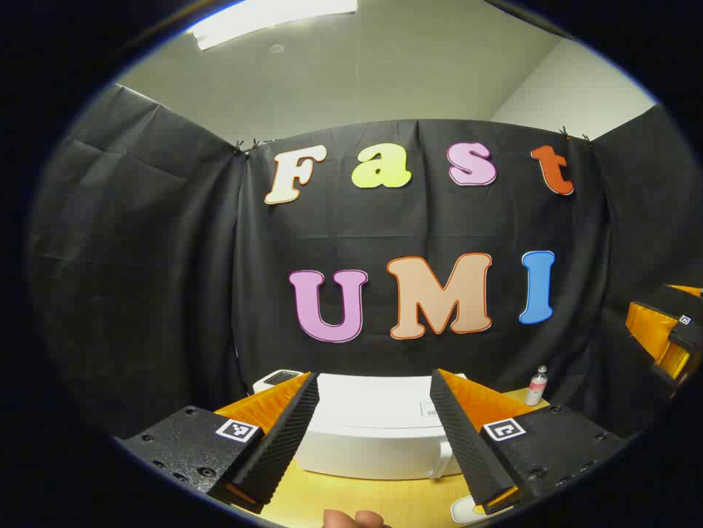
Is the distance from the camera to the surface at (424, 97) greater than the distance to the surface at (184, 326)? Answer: Yep.
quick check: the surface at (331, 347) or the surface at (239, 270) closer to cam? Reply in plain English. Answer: Going with the surface at (331, 347).
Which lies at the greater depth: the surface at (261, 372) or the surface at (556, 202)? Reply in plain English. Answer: The surface at (261, 372) is further away.
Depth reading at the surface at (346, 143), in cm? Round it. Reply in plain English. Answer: 88 cm or so.
